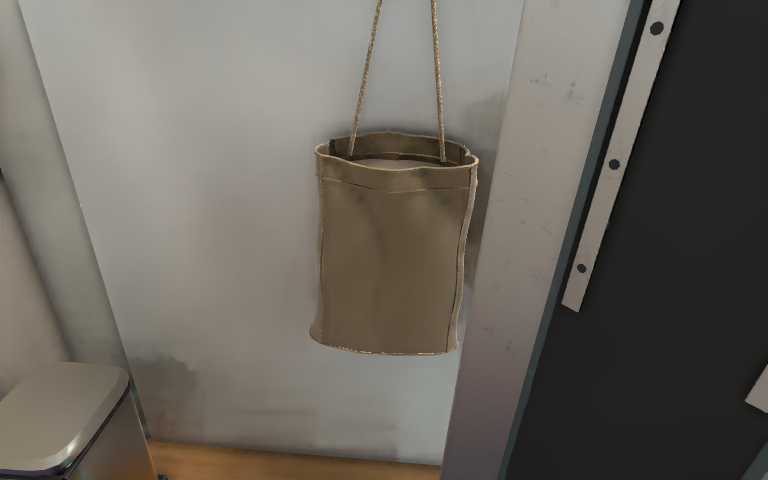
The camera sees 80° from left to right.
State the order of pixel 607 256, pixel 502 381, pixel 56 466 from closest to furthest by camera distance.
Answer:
pixel 607 256 → pixel 502 381 → pixel 56 466

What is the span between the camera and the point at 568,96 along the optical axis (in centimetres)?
23.0

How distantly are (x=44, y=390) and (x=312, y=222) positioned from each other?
19.34 inches

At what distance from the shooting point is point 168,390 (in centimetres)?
91.8

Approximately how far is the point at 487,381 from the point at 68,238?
753 millimetres

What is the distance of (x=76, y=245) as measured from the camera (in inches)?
30.41

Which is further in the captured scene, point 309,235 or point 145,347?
point 145,347

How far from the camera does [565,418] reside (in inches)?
11.53

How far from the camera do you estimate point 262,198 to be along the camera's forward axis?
2.287 feet

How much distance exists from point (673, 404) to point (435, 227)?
35.7cm

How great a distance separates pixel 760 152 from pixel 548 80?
9.7 cm

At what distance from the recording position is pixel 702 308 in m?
0.212

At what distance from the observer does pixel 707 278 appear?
0.207 m

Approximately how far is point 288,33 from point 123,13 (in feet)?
0.697

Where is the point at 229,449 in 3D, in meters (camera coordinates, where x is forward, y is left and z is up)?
(0.994, 0.338, -0.458)

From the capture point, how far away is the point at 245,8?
570mm

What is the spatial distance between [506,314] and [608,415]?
82 millimetres

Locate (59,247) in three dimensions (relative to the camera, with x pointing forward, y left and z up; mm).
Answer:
(776, 555, -13)

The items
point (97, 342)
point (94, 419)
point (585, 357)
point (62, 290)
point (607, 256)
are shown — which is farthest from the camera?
point (97, 342)

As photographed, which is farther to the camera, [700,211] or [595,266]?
[595,266]

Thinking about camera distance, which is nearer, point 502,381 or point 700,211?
point 700,211

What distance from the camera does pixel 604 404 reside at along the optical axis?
0.879 feet

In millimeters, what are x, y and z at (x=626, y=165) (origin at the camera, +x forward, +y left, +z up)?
(216, -116, 35)
